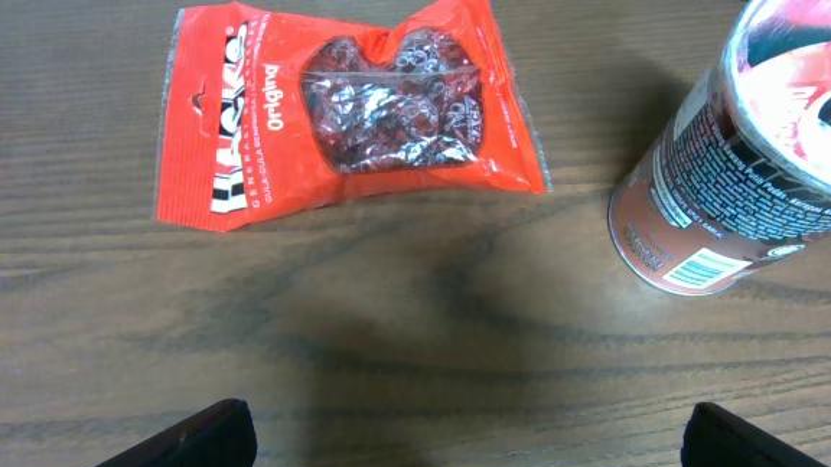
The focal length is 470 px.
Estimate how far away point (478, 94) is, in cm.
20.4
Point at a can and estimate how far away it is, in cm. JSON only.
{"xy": [784, 153], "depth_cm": 11.7}
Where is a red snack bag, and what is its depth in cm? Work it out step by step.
Location: (328, 110)
Endpoints: (162, 123), (514, 87)
Size in pixels = √((514 - 162)² + (123 - 87)²) = 354 px
Actual size ≈ 15.6 cm
Depth = focal length × actual size / size in pixels = 470 × 15.6 / 354 = 20.7 cm
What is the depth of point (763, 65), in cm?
14.4
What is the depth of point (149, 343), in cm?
19.3
